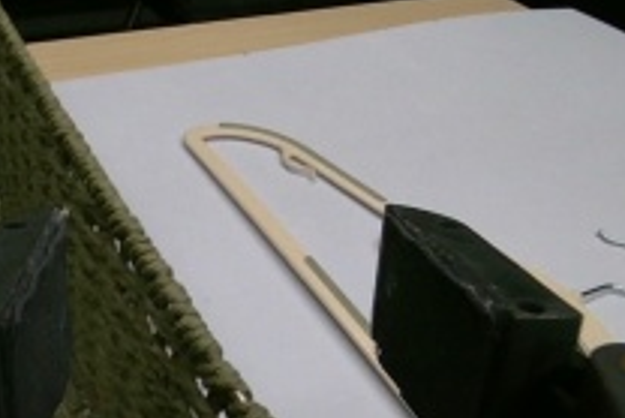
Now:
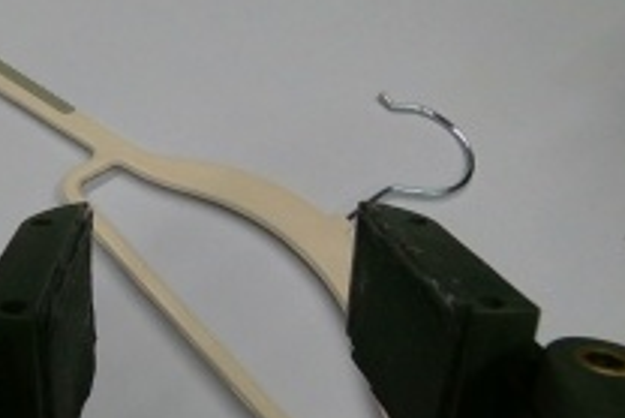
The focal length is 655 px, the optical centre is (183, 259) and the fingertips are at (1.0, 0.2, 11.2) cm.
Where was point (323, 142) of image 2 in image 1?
[557, 252]
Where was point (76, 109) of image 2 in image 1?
[386, 200]
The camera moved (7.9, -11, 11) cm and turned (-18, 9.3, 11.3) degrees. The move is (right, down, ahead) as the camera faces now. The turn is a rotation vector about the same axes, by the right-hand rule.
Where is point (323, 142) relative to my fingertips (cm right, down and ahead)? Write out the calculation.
In image 1: (557, 252)
Lens distortion: small
With the camera's turn undone = (557, 252) rotated by (18, -9.3, -11.3) degrees = (419, -16)
Parallax in y = -16 - 142 = -158 px
Pixels from centre = -16 - 259 = -275 px
Depth = (focal length * move down - pixels from centre * move ahead) / parallax = (655 * (-11) - (-275) * 11) / (-158) = (-7205 - (-3025)) / (-158) = -4180 / (-158) = 26.5 cm
Right of the camera = (x - centre x) * depth / focal length = (323 - 183) * 26.5 / 655 = 5.7 cm
Down from the camera = (y - centre y) * depth / focal length = (142 - 259) * 26.5 / 655 = -4.7 cm
Offset = (right, down, depth) - fingertips = (5.7, -4.7, 26.5) - (1.0, 0.2, 11.2) = (4.7, -4.9, 15.3) cm
Between the fingers? no
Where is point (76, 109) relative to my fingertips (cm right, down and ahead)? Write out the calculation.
In image 1: (386, 200)
Lens distortion: small
With the camera's turn undone = (386, 200) rotated by (18, -9.3, -11.3) degrees = (250, -45)
Parallax in x = 250 - 76 = 174 px
Pixels from centre = 250 - 183 = 67 px
Depth = (focal length * move right - pixels from centre * move ahead) / parallax = (655 * 7.9 - 67 * 11) / 174 = (5174.5 - 737) / 174 = 4437.5 / 174 = 25.5 cm
Right of the camera = (x - centre x) * depth / focal length = (76 - 183) * 25.5 / 655 = -4.2 cm
Down from the camera = (y - centre y) * depth / focal length = (109 - 259) * 25.5 / 655 = -5.8 cm
Offset = (right, down, depth) - fingertips = (-4.2, -5.8, 25.5) - (1.0, 0.2, 11.2) = (-5.2, -6.0, 14.3) cm
Between the fingers? no
